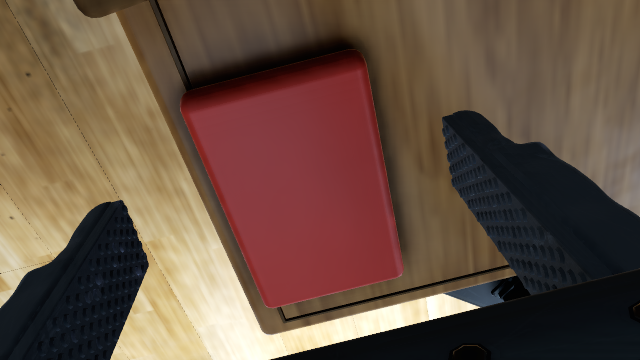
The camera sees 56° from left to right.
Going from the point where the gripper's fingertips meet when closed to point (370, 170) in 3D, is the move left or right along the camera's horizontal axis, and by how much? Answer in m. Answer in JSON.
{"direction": "right", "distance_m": 0.031}

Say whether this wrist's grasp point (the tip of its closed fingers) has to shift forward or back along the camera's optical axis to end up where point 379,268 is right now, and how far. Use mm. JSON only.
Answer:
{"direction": "forward", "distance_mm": 114}

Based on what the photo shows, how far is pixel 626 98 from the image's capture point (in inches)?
10.66

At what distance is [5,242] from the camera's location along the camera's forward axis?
1.250m

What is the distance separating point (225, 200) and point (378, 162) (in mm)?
68

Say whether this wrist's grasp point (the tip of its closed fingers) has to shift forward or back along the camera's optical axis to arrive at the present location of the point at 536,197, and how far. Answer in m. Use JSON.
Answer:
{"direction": "back", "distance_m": 0.066}

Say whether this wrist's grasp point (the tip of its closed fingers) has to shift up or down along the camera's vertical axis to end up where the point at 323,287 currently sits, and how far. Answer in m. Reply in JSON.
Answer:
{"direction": "down", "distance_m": 0.050}

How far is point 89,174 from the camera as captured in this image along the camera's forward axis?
46.15 inches

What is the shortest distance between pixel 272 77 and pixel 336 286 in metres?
0.122

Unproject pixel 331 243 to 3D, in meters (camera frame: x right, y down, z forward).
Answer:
(0.005, 0.030, 0.284)

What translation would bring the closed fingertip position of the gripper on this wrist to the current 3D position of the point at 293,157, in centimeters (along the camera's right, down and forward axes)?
(-0.2, -1.3, 6.4)

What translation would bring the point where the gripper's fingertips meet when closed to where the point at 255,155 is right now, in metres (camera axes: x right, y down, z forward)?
(-0.017, -0.014, 0.061)

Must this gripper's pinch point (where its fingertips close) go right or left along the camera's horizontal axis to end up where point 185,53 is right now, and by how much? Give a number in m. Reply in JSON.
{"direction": "left", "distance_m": 0.042}

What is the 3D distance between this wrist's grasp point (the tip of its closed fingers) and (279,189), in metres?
0.074

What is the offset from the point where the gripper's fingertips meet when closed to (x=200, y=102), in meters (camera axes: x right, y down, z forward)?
(-0.037, -0.034, 0.044)

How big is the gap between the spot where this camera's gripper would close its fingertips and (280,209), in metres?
0.082

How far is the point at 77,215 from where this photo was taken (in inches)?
48.47

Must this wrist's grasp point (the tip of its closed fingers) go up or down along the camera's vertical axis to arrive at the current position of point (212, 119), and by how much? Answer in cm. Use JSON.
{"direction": "up", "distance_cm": 2.8}

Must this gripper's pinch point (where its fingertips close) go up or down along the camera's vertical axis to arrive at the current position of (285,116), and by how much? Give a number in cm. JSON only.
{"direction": "up", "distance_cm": 2.9}

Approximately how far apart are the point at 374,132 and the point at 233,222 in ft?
0.247
